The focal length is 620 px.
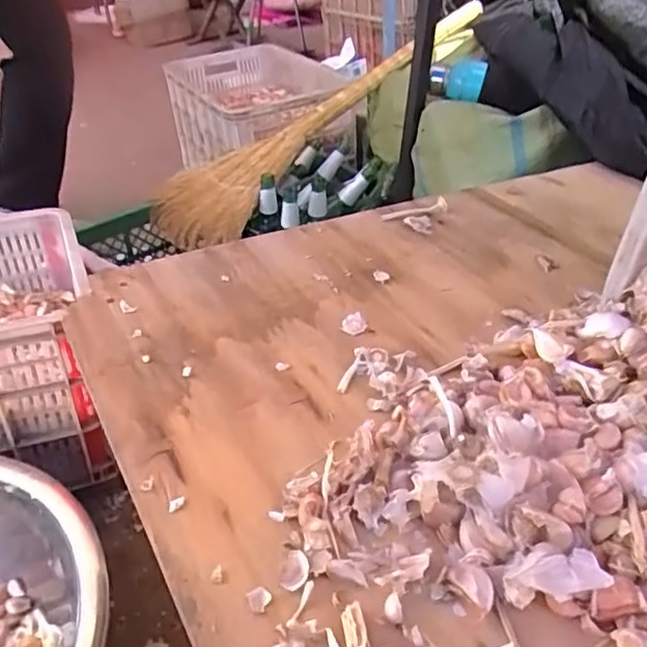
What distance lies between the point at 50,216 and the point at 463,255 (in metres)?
0.650

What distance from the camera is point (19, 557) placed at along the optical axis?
81.8cm

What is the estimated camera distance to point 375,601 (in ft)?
1.179

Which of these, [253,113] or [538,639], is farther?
[253,113]

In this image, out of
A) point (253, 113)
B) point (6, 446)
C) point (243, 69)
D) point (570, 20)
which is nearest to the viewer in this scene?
point (6, 446)

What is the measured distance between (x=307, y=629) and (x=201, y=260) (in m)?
0.401

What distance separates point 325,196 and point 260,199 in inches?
4.79

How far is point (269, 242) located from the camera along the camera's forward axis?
0.697 m

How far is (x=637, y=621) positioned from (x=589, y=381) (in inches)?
7.17

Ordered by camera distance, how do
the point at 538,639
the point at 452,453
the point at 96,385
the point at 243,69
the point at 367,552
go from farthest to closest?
the point at 243,69, the point at 96,385, the point at 452,453, the point at 367,552, the point at 538,639

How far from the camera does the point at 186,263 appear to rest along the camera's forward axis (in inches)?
25.41

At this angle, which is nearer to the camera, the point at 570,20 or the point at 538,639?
the point at 538,639

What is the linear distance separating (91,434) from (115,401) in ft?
1.412

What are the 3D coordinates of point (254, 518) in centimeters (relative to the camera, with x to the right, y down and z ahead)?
(-4.5, 12.7, 40.3)

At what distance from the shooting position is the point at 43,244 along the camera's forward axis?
99.9 centimetres

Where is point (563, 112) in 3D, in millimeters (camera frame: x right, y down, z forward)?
(375, -330, 970)

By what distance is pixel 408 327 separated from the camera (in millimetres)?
580

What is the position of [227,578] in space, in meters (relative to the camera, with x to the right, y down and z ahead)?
(-0.057, 0.152, 0.369)

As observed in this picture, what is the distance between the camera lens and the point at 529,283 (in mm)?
647

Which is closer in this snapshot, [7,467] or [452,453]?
[452,453]

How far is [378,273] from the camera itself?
0.642 m

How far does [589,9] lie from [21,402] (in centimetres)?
107.9

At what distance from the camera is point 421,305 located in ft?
1.991
